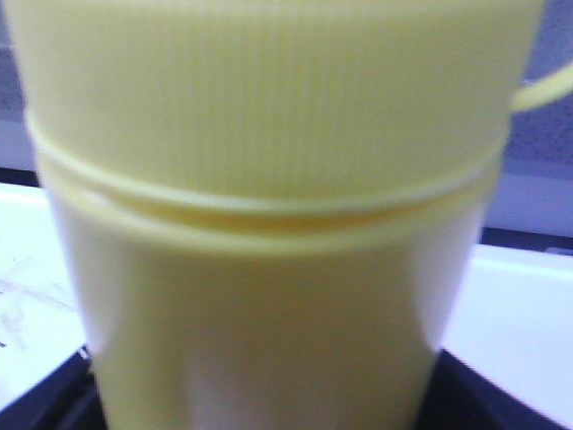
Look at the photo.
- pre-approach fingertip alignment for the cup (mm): right by 1 and up by 54
